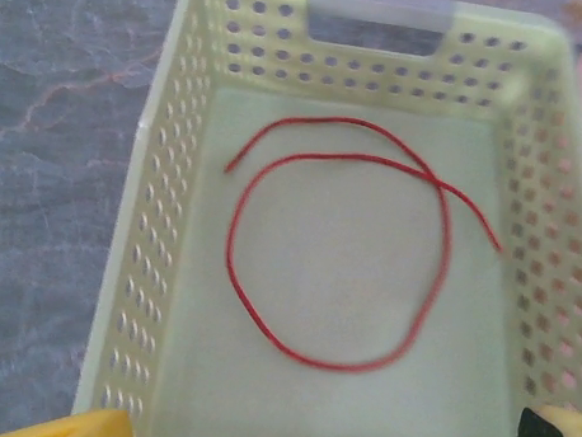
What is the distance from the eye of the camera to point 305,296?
10.99 inches

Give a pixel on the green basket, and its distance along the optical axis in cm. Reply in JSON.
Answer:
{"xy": [162, 273], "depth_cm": 25.0}

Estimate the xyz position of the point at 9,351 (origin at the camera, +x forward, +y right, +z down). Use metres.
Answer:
(0.260, -0.146, 0.069)

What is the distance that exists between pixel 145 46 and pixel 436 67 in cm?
19.5

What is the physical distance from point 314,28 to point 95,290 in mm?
190

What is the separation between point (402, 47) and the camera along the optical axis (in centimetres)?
29.5

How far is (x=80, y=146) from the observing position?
0.32 metres

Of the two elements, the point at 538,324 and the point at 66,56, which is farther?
the point at 66,56

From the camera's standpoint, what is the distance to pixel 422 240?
0.30m

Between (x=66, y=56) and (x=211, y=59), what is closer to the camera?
(x=211, y=59)

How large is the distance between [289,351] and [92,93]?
0.21 meters

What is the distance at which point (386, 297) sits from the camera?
0.28 metres

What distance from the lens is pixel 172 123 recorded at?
0.25 metres

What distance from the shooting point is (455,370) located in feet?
0.87

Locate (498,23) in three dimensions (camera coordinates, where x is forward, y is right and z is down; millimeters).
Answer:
(272, 113, -106)

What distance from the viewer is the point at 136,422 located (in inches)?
8.90

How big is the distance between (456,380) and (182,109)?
0.678 feet

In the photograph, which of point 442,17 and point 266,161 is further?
point 266,161
